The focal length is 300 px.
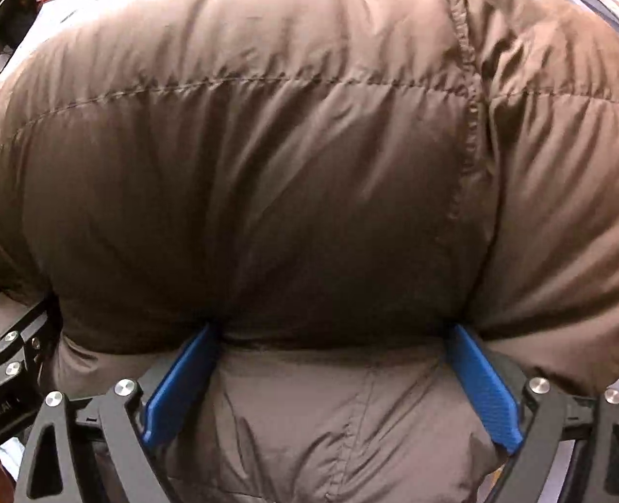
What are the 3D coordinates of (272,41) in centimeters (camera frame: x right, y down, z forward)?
(-1.1, -5.4, 6.3)

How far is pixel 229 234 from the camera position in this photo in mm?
81

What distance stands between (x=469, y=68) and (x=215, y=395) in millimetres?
128

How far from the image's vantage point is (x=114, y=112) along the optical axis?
64 millimetres

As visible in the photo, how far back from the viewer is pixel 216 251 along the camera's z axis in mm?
84

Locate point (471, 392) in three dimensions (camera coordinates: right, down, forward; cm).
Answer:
(5.1, 4.6, 7.8)

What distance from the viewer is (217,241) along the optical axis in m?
0.082

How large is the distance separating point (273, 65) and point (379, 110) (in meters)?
0.029

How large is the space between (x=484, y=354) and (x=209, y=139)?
9.9 centimetres

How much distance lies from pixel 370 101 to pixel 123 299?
0.095m

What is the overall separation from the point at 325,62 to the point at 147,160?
5.2cm

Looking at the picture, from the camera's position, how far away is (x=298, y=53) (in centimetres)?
6.3

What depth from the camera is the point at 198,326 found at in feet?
0.320

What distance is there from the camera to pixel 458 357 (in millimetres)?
90

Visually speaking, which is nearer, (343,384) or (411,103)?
(411,103)

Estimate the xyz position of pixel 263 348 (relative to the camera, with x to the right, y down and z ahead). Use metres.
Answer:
(-0.017, 0.034, 0.101)

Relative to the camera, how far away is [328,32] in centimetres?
6.3

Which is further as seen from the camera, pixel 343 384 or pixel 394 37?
pixel 343 384

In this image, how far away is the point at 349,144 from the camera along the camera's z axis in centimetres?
6.7

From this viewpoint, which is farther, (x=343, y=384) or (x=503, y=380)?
(x=343, y=384)
